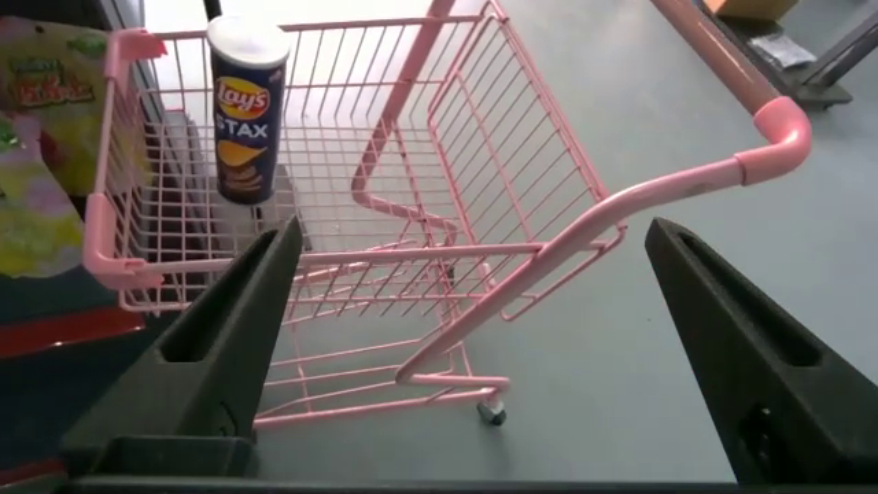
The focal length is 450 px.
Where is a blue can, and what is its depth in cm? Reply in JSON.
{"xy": [248, 43], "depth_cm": 38.9}
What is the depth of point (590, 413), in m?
1.157
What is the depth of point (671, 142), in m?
2.023
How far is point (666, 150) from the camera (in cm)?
198.5
